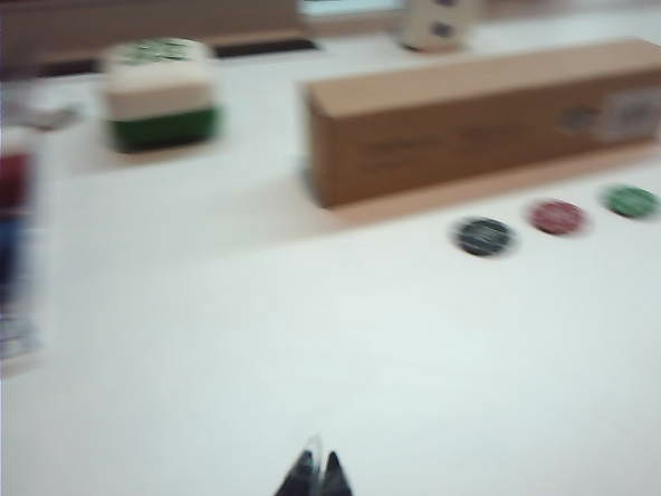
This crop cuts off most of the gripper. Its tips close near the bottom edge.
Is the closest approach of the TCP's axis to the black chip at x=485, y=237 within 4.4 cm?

no

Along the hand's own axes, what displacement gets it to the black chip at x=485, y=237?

8.3 cm to the right, then 6.0 cm down, then 23.0 cm forward

